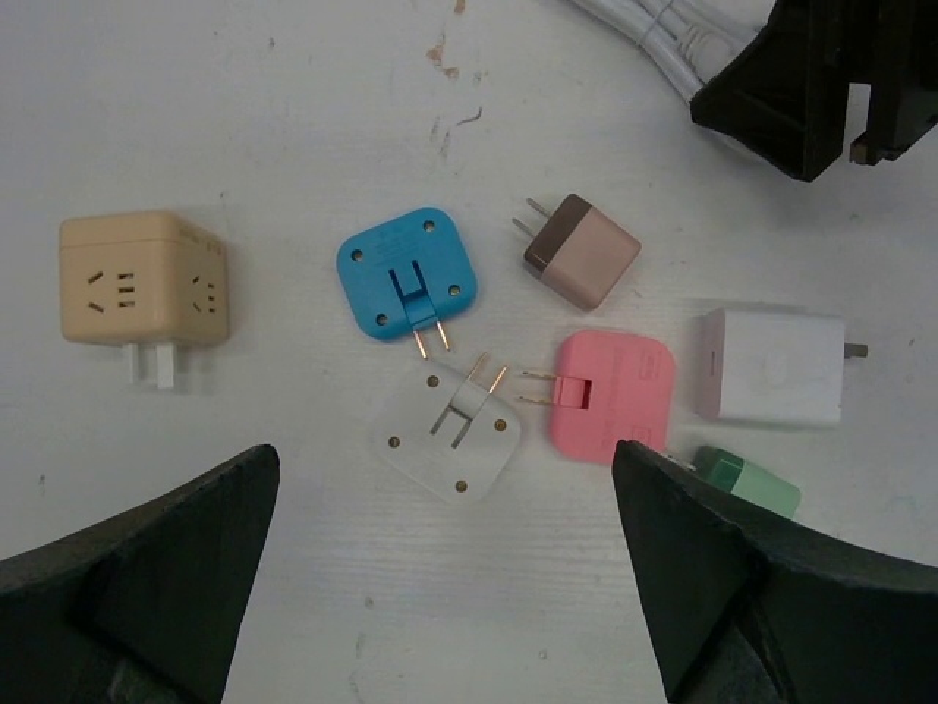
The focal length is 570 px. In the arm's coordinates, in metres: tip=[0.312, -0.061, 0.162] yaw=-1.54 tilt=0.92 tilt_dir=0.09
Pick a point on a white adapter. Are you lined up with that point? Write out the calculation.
White adapter: at (773, 365)
Going straight down, the gripper lands at: (479, 427)
Gap right in the image ≈ 0.137 m
Gap up in the image ≈ 0.029 m
Image right, in the arm's axes = (cos(yaw), sin(yaw)) = (cos(-1.54), sin(-1.54)) = (0.031, -1.000)
Image up, in the arm's axes = (-sin(yaw), cos(yaw)) = (1.000, 0.031)
Move = gap right × image right + gap up × image up = 0.137 × (0.031, -1.000) + 0.029 × (1.000, 0.031) = (0.033, -0.136) m
New position = tip + move = (0.312, -0.061) + (0.033, -0.136) = (0.345, -0.197) m
Distance to move = √(0.033² + (-0.136)²) = 0.140 m
Lined up (within 0.02 m)? 0.140 ≥ 0.02, so no
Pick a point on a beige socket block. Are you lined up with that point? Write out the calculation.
Beige socket block: at (141, 275)
Going straight down, the gripper lands at: (479, 427)
Gap right in the image ≈ -0.148 m
Gap up in the image ≈ 0.069 m
Image right, in the arm's axes = (cos(yaw), sin(yaw)) = (cos(-1.54), sin(-1.54)) = (0.031, -1.000)
Image up, in the arm's axes = (-sin(yaw), cos(yaw)) = (1.000, 0.031)
Move = gap right × image right + gap up × image up = -0.148 × (0.031, -1.000) + 0.069 × (1.000, 0.031) = (0.064, 0.150) m
New position = tip + move = (0.312, -0.061) + (0.064, 0.150) = (0.376, 0.089) m
Distance to move = √(0.064² + 0.150²) = 0.163 m
Lined up (within 0.02 m)? 0.163 ≥ 0.02, so no
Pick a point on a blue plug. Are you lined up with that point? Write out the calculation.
Blue plug: at (405, 270)
Going straight down, the gripper lands at: (479, 427)
Gap right in the image ≈ -0.037 m
Gap up in the image ≈ 0.078 m
Image right, in the arm's axes = (cos(yaw), sin(yaw)) = (cos(-1.54), sin(-1.54)) = (0.031, -1.000)
Image up, in the arm's axes = (-sin(yaw), cos(yaw)) = (1.000, 0.031)
Move = gap right × image right + gap up × image up = -0.037 × (0.031, -1.000) + 0.078 × (1.000, 0.031) = (0.077, 0.039) m
New position = tip + move = (0.312, -0.061) + (0.077, 0.039) = (0.389, -0.022) m
Distance to move = √(0.077² + 0.039²) = 0.086 m
Lined up (within 0.02 m)? 0.086 ≥ 0.02, so no
